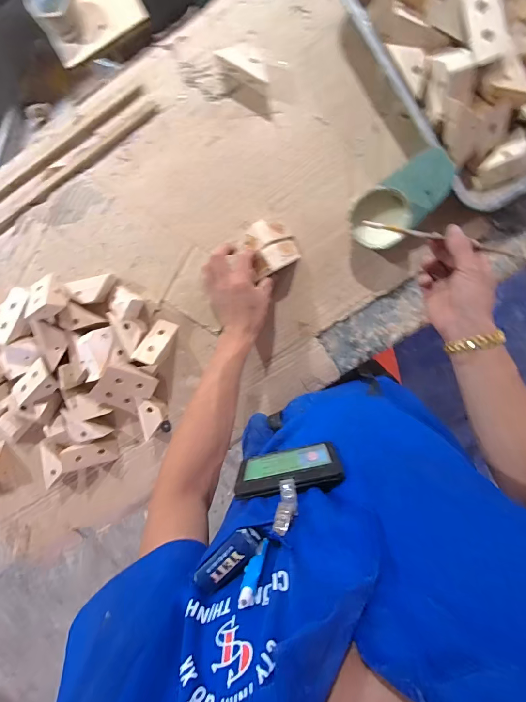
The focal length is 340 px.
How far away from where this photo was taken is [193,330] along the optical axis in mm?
553

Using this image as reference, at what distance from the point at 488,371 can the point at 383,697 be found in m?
0.323

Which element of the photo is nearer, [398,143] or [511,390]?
[511,390]

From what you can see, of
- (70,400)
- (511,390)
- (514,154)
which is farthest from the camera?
(70,400)

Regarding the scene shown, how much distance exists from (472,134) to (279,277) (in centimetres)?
32.3

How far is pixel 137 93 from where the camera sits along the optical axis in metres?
0.523

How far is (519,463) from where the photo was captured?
35.9 centimetres

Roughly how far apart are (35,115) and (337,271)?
969 millimetres

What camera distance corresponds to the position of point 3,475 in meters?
0.611

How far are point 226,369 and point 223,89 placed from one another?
1.386 ft

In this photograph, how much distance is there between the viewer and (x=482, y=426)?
38.6 centimetres

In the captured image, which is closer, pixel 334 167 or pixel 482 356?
pixel 482 356

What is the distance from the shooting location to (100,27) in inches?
28.23

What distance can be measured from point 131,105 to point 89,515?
0.689 metres

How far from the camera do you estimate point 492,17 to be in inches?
16.26

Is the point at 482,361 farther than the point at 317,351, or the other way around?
the point at 317,351

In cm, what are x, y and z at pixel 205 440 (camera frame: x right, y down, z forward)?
(-6.9, 10.8, 41.3)

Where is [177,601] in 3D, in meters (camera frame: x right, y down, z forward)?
(-0.062, 0.182, 0.249)

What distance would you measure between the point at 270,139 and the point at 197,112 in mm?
120

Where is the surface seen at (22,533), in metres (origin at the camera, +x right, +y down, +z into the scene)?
(-0.444, 0.335, 0.630)

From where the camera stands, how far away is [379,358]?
125.3cm

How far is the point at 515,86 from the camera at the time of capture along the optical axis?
0.424m

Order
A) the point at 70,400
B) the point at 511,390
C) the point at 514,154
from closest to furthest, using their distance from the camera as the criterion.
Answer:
the point at 511,390 → the point at 514,154 → the point at 70,400
